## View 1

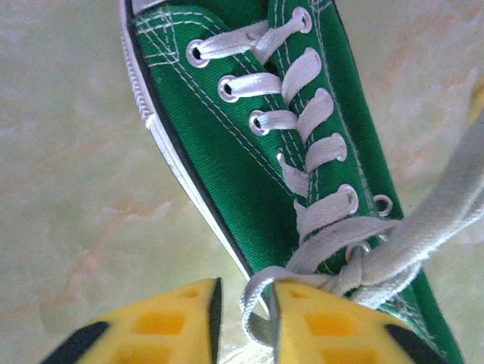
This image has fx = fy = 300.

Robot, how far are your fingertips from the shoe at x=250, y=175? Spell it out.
four centimetres

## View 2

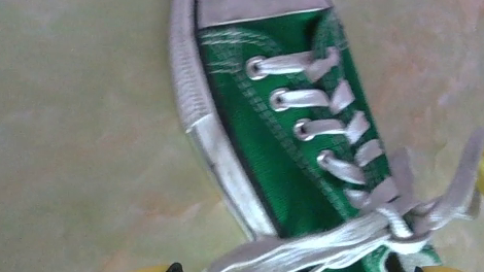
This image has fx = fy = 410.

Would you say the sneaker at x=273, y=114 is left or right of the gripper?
left

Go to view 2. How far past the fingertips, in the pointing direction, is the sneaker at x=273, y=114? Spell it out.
nine centimetres

